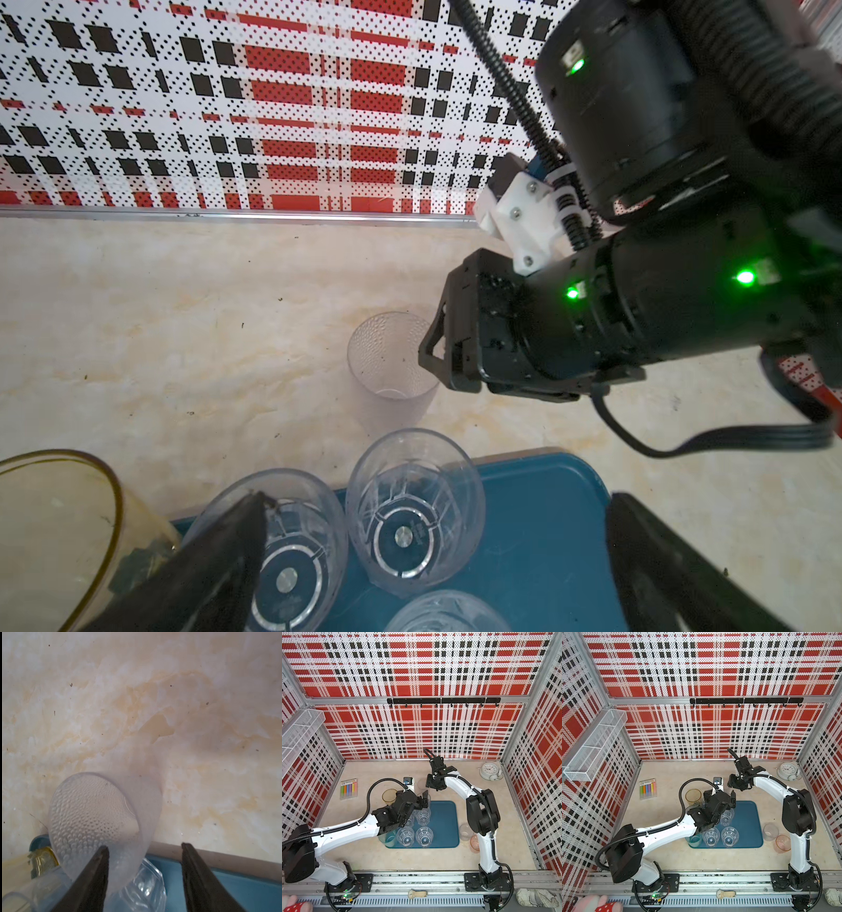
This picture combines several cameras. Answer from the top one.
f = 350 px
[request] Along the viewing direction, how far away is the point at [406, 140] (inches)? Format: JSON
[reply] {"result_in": 20.1}
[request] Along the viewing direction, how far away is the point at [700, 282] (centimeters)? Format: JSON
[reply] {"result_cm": 11.3}
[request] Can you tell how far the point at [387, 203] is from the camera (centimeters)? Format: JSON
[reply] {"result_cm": 58.3}
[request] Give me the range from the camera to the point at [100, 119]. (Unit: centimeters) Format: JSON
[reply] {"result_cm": 42.7}
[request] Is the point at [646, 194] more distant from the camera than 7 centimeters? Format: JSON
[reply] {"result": true}
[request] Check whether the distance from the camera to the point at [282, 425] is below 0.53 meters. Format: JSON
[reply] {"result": true}
